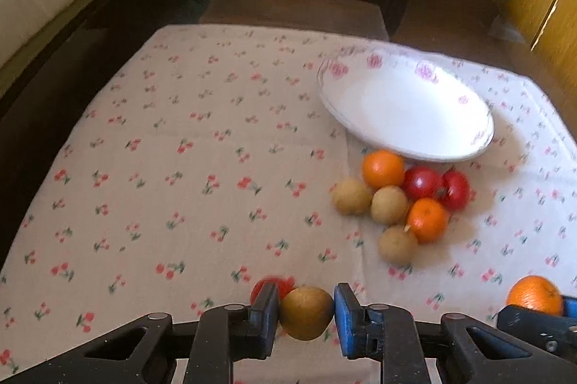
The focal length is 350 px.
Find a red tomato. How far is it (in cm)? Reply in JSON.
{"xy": [423, 182], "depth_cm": 26.7}
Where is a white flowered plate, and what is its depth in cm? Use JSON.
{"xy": [397, 102], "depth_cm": 35.5}
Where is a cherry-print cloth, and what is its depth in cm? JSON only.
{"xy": [188, 187], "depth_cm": 25.9}
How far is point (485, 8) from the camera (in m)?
1.171
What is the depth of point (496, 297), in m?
0.240
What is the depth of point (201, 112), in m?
0.310
